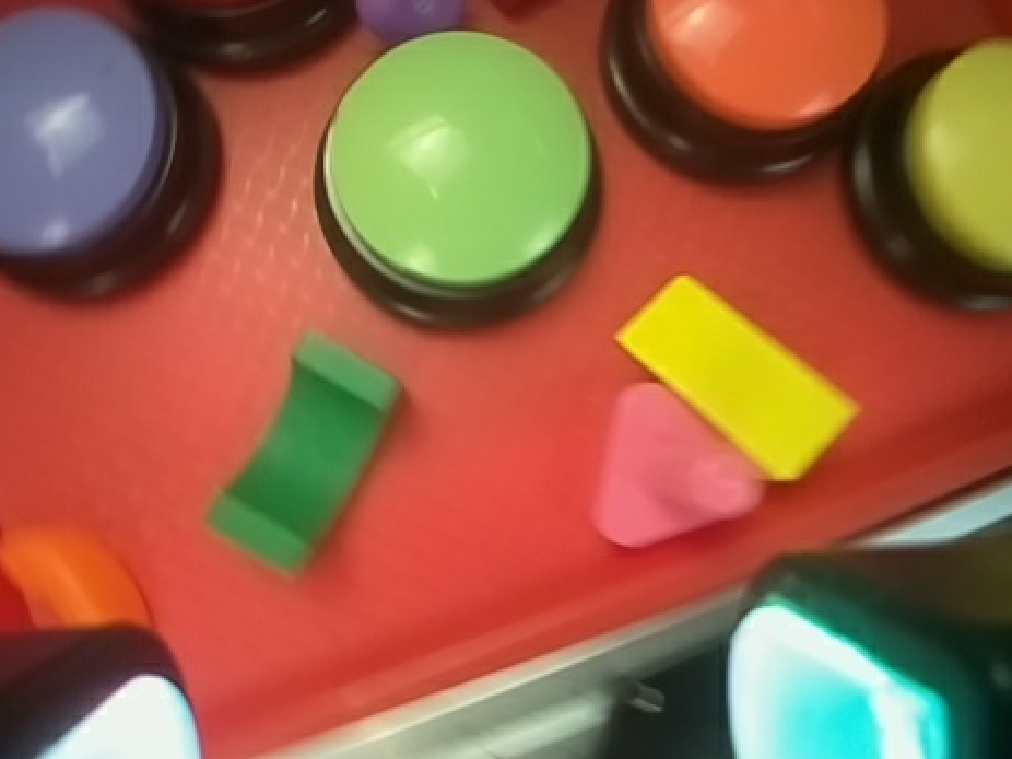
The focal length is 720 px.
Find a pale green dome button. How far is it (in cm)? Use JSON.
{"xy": [457, 165], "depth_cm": 21.1}
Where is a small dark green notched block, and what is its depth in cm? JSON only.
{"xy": [307, 451], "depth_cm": 22.4}
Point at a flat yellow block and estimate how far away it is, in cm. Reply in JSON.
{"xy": [735, 377], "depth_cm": 22.1}
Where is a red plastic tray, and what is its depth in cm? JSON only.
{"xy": [466, 510], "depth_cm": 23.4}
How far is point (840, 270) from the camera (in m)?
0.24
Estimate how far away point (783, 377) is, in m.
0.22
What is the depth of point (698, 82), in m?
0.22
